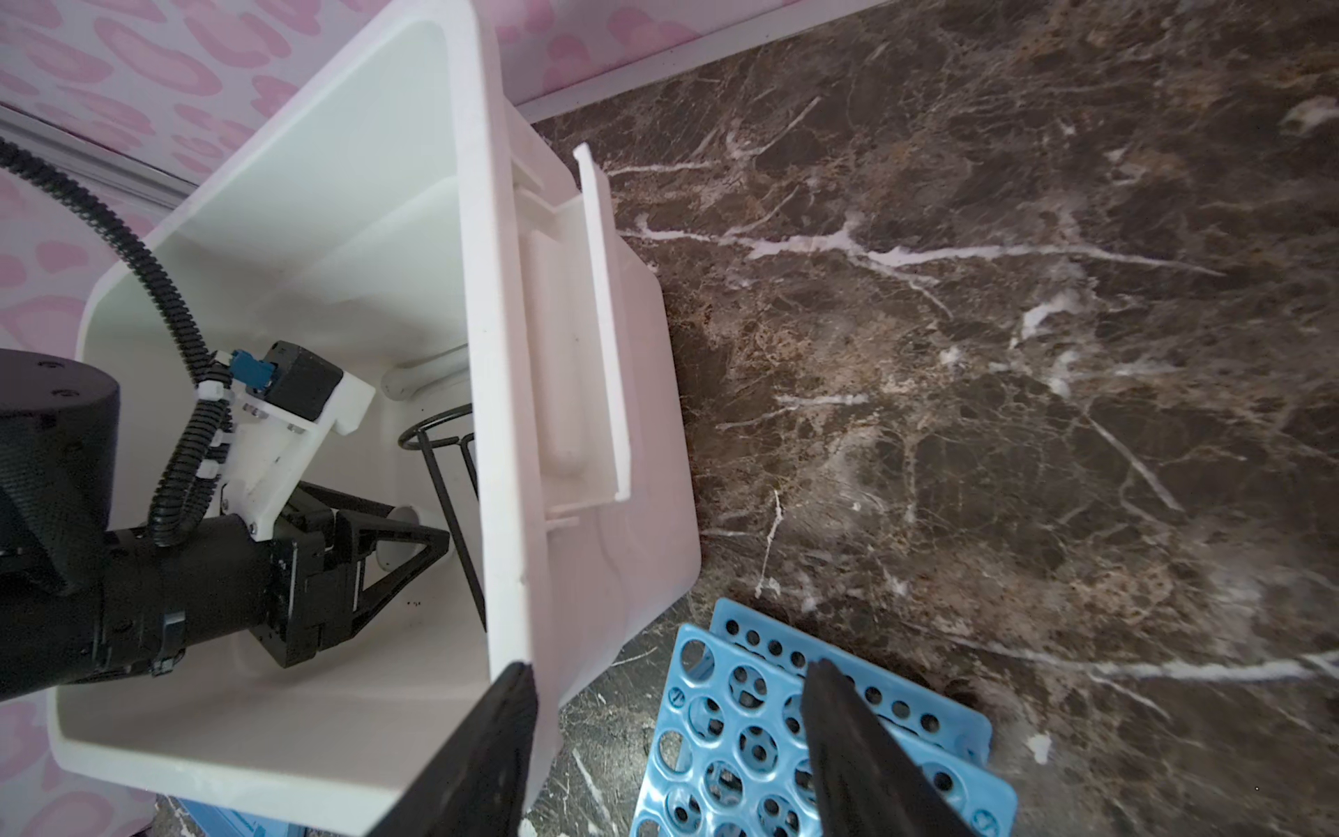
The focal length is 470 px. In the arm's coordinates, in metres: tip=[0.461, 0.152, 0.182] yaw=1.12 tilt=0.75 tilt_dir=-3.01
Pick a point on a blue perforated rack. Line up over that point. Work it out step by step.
Blue perforated rack: pixel (727, 782)
Spot straight below the gripper: (810, 566)
Gap right in the image ≈ -0.028 m
Gap up in the image ≈ -0.078 m
Image right, in the arm's axes = (cos(yaw), sin(yaw)) = (cos(1.12), sin(1.12)) = (0.436, 0.900)
Image up, in the arm's axes = (-sin(yaw), cos(yaw)) = (-0.900, 0.436)
Move = gap right * image right + gap up * image up = -0.028 * (0.436, 0.900) + (-0.078) * (-0.900, 0.436) = (0.058, -0.059) m
New position = tip + move = (0.461, 0.152) + (0.058, -0.059) = (0.519, 0.093) m
Length of the move = sqrt(0.058^2 + (-0.059)^2) = 0.083 m
Lined up before the move (within 0.02 m)? 0.083 >= 0.02, so no
